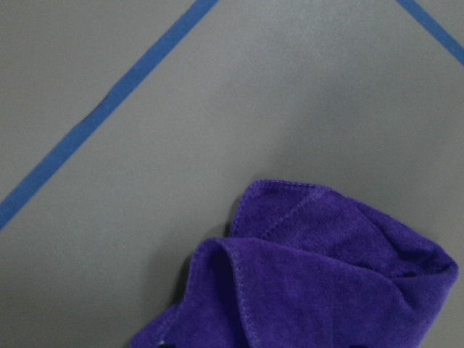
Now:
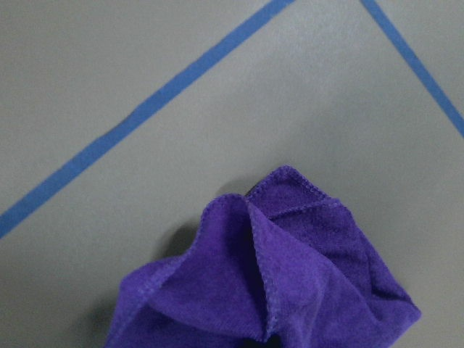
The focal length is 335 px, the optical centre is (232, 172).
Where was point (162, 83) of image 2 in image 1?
[135, 59]
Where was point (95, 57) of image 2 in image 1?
[61, 41]
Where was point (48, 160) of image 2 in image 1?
[27, 155]
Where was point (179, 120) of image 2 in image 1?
[158, 96]
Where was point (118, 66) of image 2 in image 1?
[86, 47]
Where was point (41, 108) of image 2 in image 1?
[13, 102]
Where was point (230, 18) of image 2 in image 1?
out of view
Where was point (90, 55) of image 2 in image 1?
[55, 40]
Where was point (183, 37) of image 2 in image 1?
[150, 7]
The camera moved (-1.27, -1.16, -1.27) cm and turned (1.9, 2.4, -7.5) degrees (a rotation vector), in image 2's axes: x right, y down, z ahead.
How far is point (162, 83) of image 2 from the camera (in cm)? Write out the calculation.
Same point in image 1: (135, 59)
Lens distortion: small
Corrected for the turn = (135, 59) rotated by (-1.9, -2.4, 7.5) degrees = (136, 57)
Parallax in x = 136 - 162 = -26 px
Pixels from centre = 136 - 232 = -96 px
Depth = (focal length · move right - pixels from centre · move ahead) / parallax = (335 · (-1.27) - (-96) · (-1.27)) / (-26) = (-425.45 - 121.92) / (-26) = -547.37 / (-26) = 21.1 cm
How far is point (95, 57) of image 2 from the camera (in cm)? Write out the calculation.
Same point in image 1: (61, 41)
Lens distortion: small
Corrected for the turn = (61, 41) rotated by (-1.9, -2.4, 7.5) degrees = (64, 29)
Parallax in x = 64 - 95 = -31 px
Pixels from centre = 64 - 232 = -168 px
Depth = (focal length · move right - pixels from centre · move ahead) / parallax = (335 · (-1.27) - (-168) · (-1.27)) / (-31) = (-425.45 - 213.36) / (-31) = -638.81 / (-31) = 20.6 cm
